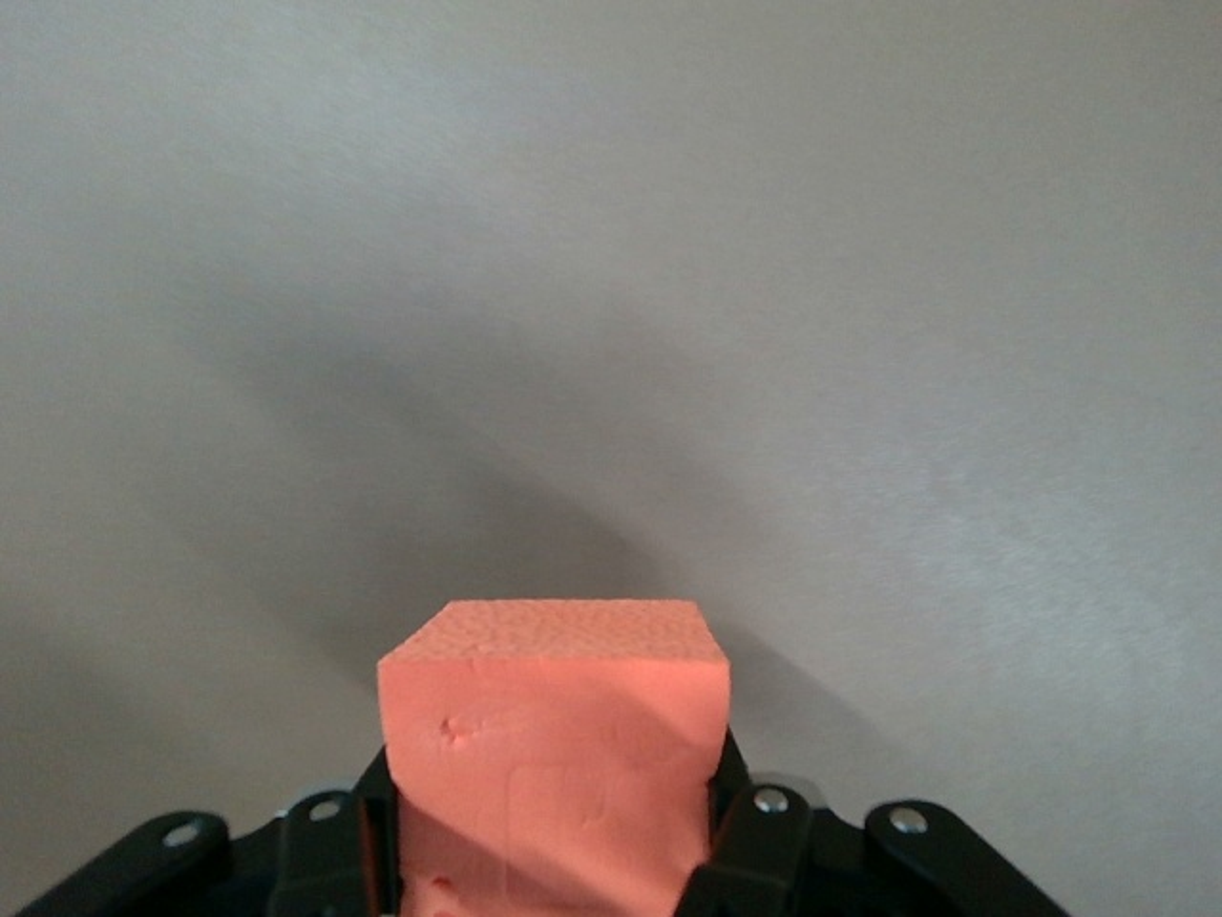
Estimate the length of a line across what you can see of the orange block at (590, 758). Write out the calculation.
True size ≈ 5.5 cm
Edge pixels: (388, 758), (718, 758)
Size in pixels = 718 − 388 = 330 px
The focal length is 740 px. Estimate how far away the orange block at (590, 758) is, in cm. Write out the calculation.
Depth = focal length × true size / size in pixels = 740 × 5.5 / 330 = 12.3 cm
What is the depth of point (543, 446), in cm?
22.0
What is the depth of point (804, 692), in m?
0.209
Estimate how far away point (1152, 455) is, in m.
0.195
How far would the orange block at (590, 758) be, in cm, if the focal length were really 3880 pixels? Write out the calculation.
Depth = focal length × true size / size in pixels = 3880 × 5.5 / 330 = 64.7 cm
